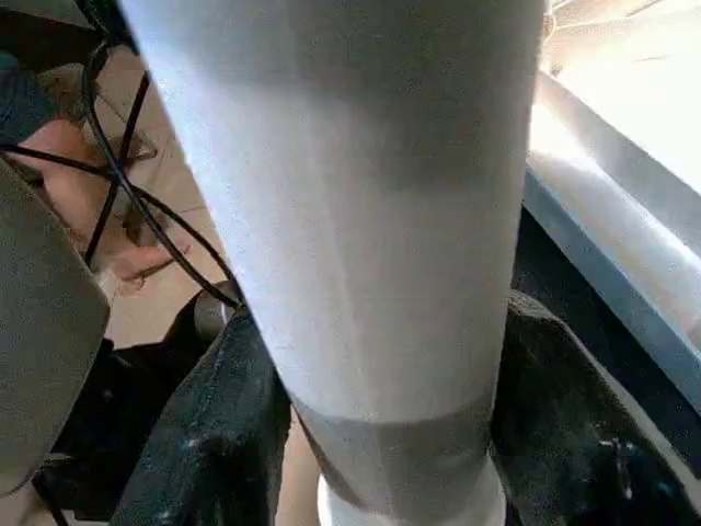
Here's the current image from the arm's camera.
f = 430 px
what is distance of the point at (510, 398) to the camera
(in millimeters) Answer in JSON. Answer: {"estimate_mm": 79}
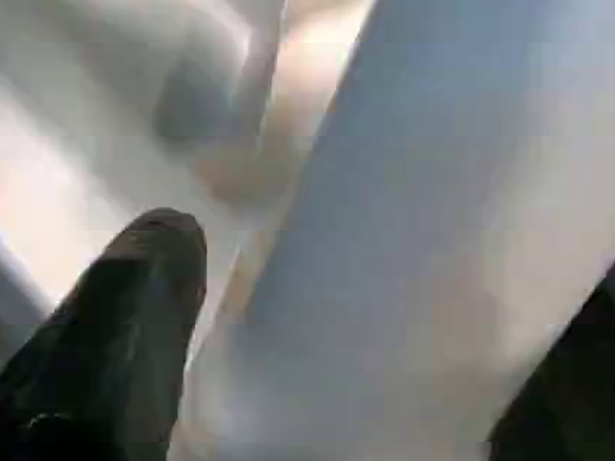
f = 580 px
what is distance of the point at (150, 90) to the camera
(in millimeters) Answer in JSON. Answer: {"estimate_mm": 177}
